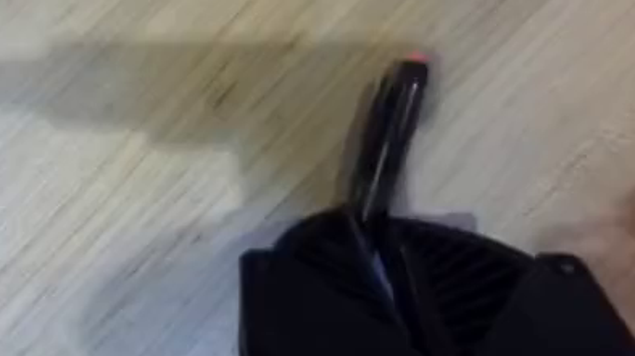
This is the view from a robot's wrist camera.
Q1. Please tell me whether the point at (31,271) or the point at (519,33) is farther from the camera.
[a] the point at (31,271)
[b] the point at (519,33)
A1. b

Q2. How far is the black pen @ (390,139) from me, looking through this camera?
[a] 21 centimetres
[b] 14 centimetres
A2. a

Q3. Is the gap between the camera and the point at (179,65) smaller than 48 centimetres?
[a] Yes
[b] No
A3. a

Q4. What distance separates the point at (33,285) from the camera?
[a] 5 centimetres
[b] 3 centimetres
[c] 19 centimetres
[d] 10 centimetres
A4. c

Q5. Next, the distance between the black pen @ (390,139) and the point at (33,285).
[a] 6 centimetres
[b] 13 centimetres
A5. b

